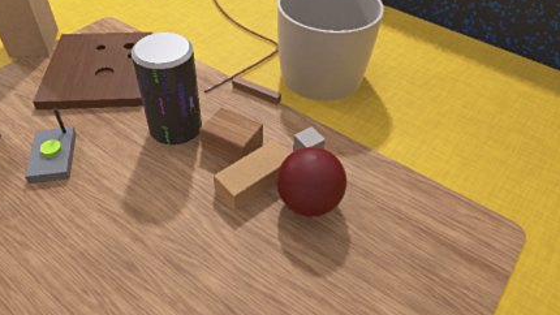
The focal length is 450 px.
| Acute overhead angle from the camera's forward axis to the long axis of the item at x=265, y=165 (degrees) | 46 |
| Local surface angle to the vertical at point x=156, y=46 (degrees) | 90 |
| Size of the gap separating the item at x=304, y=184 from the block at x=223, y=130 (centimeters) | 5.3 |
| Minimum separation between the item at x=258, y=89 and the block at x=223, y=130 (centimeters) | 7.3 |
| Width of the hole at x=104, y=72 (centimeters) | 2.6 |
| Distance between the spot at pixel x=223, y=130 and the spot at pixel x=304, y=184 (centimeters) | 13.6 |
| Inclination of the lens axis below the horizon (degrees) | 47 |
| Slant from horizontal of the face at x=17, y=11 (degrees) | 90 |
